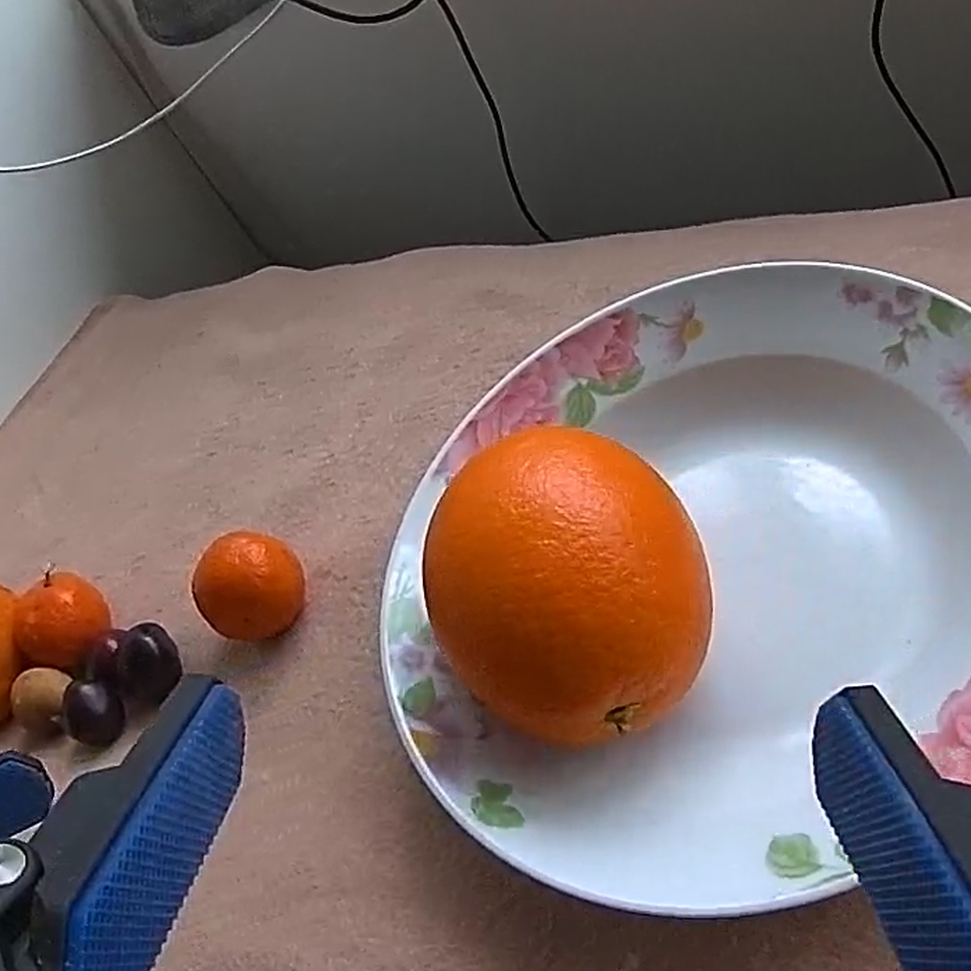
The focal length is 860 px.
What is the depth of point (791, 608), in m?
0.20
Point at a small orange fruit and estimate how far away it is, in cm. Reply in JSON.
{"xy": [249, 581], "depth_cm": 25.9}
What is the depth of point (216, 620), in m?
0.27
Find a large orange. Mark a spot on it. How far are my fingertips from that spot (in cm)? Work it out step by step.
Where the fingertips would meet: at (529, 701), depth ~ 12.9 cm
Large orange: at (567, 574), depth ~ 16.4 cm
Ahead = object depth - fingertip depth = 16.4 - 12.9 = 3.5 cm
Right of the fingertips ~ 0.7 cm
Down from the fingertips ~ -1.5 cm
Distance = sqrt(ahead**2 + right**2 + down**2) = sqrt(3.5**2 + 0.7**2 + (-1.5)**2) = 3.9 cm
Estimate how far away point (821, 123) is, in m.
0.40
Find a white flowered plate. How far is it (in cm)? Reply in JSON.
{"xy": [883, 480], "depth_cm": 21.0}
